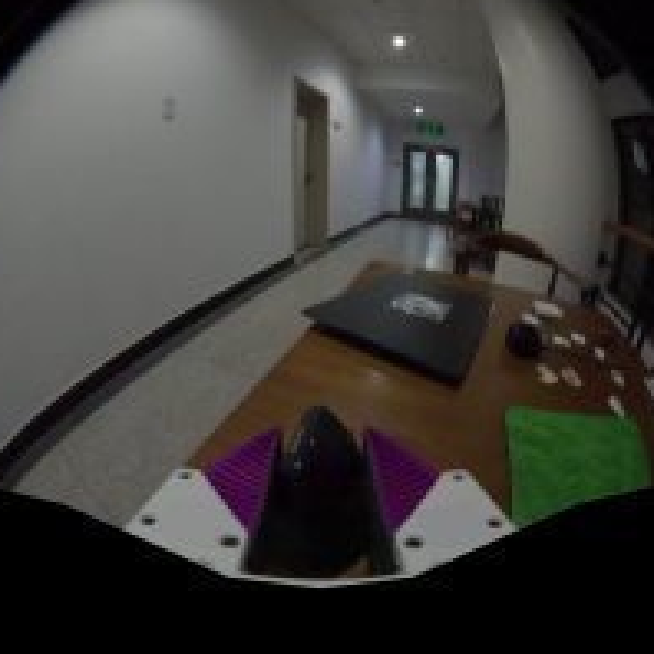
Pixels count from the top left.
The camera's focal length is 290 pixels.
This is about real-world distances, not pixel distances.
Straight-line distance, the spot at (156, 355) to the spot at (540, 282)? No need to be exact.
2.5 metres
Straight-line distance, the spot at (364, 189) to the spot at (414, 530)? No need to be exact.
5.5 metres
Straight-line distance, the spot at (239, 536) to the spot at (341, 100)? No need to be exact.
4.4 metres
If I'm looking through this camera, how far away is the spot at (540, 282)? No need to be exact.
1.4 metres
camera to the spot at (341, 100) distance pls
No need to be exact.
3.0 metres
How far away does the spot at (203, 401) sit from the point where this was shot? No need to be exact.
1.3 metres
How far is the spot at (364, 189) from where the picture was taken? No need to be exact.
4.8 metres
